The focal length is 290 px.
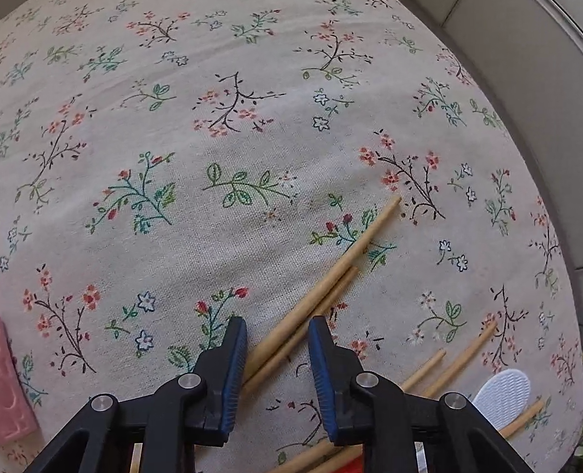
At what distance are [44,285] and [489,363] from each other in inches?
10.13

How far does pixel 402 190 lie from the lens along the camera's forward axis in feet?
0.505

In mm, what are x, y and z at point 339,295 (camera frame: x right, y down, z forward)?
(22, 28, 135)

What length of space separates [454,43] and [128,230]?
910mm

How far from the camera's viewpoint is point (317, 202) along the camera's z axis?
0.473ft

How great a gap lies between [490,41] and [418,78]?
636 mm

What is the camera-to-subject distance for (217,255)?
0.429 ft

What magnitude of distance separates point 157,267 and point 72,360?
6.8 cm

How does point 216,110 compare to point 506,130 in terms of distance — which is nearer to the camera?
point 216,110

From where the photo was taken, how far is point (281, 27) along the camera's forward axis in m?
0.180

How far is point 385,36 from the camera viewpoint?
0.194 m

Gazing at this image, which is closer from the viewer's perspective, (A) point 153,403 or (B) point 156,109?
(A) point 153,403

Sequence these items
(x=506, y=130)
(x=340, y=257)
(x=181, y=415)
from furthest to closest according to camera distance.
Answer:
(x=506, y=130) → (x=340, y=257) → (x=181, y=415)

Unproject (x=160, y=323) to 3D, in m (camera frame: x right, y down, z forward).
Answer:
(-0.059, 0.039, 0.119)

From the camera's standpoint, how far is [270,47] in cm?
17.2

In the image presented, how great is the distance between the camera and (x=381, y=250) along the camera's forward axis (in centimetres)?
14.3

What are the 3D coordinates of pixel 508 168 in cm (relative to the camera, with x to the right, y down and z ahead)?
(16.5, -5.4, 17.5)

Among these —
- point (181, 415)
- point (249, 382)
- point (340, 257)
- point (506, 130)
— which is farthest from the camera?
point (506, 130)

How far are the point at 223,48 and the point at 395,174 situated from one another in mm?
140

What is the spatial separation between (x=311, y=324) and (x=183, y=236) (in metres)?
0.070

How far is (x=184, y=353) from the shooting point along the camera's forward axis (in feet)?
0.386

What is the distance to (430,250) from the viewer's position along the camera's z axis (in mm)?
148
